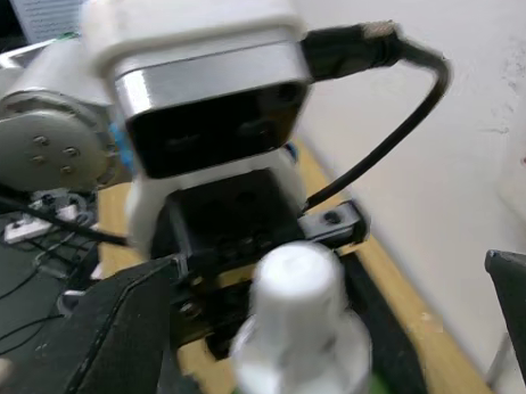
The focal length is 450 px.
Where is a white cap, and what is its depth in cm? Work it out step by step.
Location: (301, 351)
Endpoints: (231, 352), (370, 352)
Span in the image = 370 - 231 = 139 px
True span ≈ 3.1 cm
Depth = focal length × true span / span in the image = 450 × 3.1 / 139 = 10.0 cm
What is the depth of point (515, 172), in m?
0.240
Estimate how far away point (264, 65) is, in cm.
10.0
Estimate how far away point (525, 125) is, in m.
0.227
